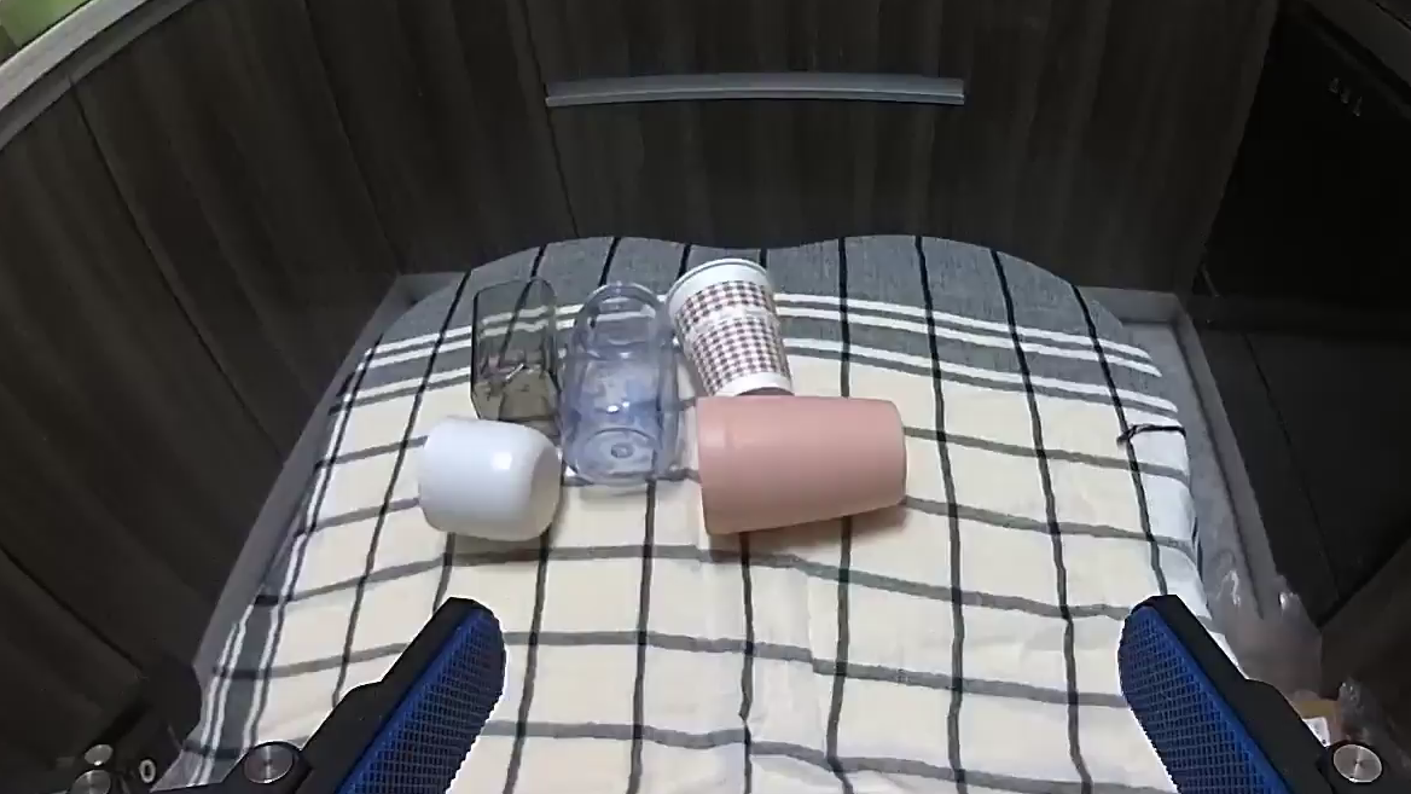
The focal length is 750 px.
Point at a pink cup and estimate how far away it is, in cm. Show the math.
Location: (776, 457)
Opposite edges: (700, 467), (905, 454)
Apparent size = √((905 − 700)² + (467 − 454)²) = 205 px
True size ≈ 10.3 cm
Distance from the camera = focal length × true size / apparent size = 750 × 10.3 / 205 = 37.7 cm
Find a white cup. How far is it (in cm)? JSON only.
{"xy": [487, 479], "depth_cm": 36.1}
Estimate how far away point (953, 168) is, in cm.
101.0
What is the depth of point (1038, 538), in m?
0.40
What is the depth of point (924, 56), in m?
0.89
